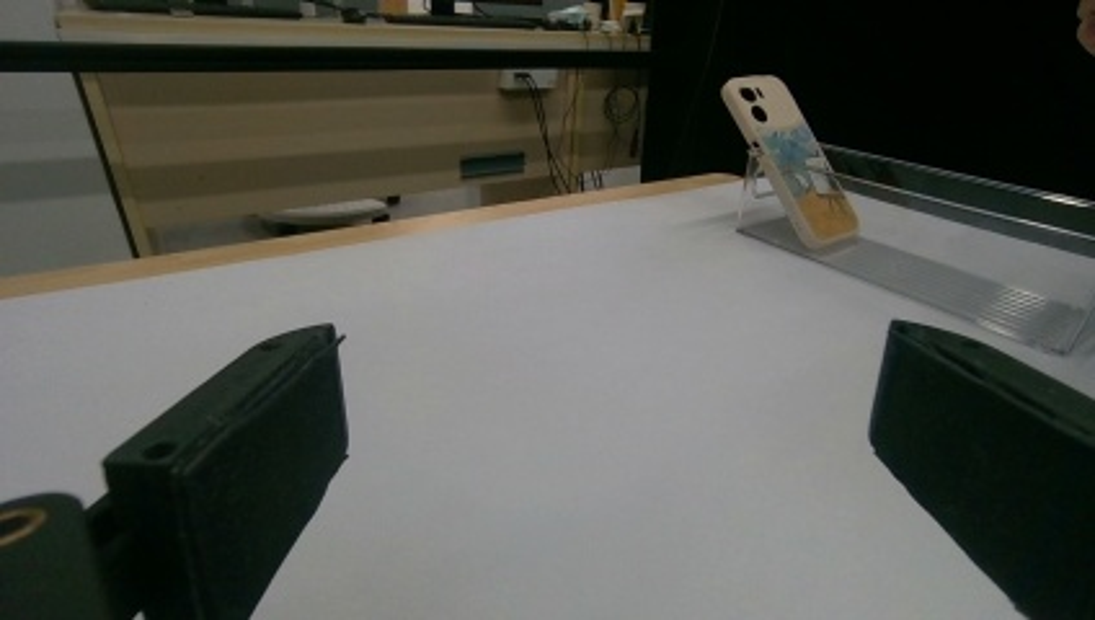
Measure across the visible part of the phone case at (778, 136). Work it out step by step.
Actual size ≈ 16.6 cm
Edges: (747, 79), (837, 242)
Size in the image = sqrt((837 - 747)^2 + (242 - 79)^2) = 186 px
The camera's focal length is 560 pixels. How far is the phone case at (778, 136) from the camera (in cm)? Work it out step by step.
Distance from the camera = focal length * actual size / size in the image = 560 * 16.6 / 186 = 50.0 cm
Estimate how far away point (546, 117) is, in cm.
168.7
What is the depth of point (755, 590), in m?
0.188
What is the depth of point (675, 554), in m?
0.200
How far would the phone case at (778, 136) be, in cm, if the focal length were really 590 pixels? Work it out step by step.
Distance from the camera = focal length * actual size / size in the image = 590 * 16.6 / 186 = 52.7 cm
